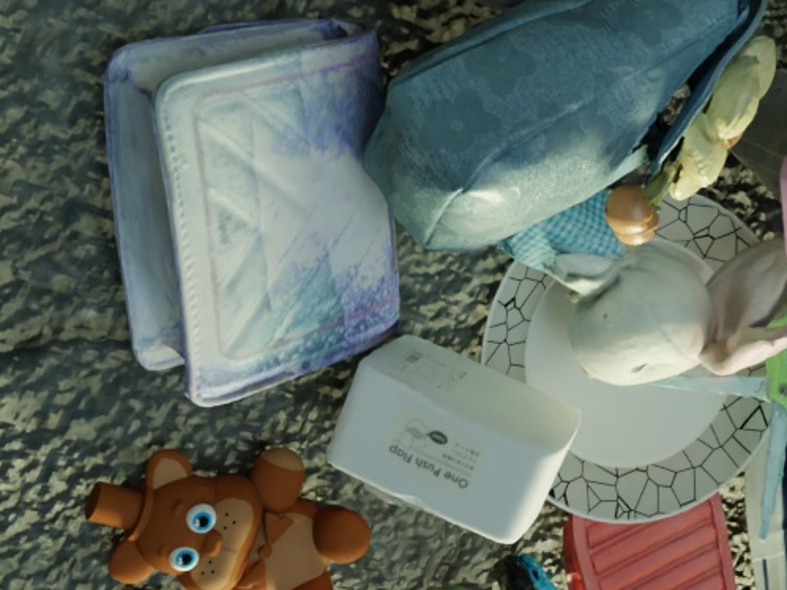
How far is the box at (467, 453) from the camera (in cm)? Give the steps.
Opposite edges: (346, 393), (552, 483)
Real size ≈ 11.2 cm
Apparent size = √((552 − 346)² + (483 − 393)²) = 225 px
Focal length ≈ 1450 px
Depth = focal length × real size / apparent size = 1450 × 11.2 / 225 = 72.2 cm
